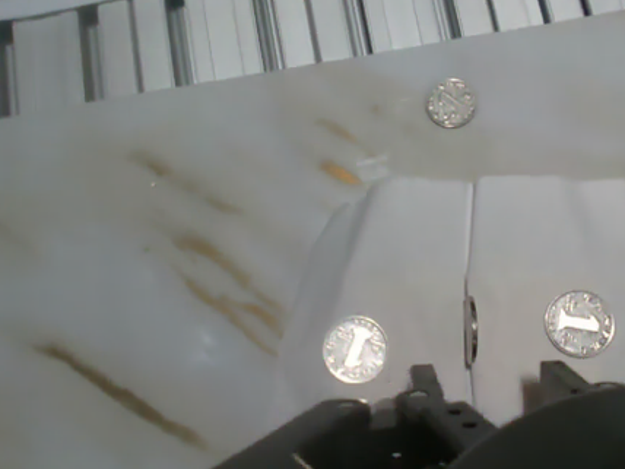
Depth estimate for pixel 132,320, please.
314 millimetres

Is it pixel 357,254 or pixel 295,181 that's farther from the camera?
Pixel 295,181

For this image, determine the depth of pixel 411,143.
314 millimetres

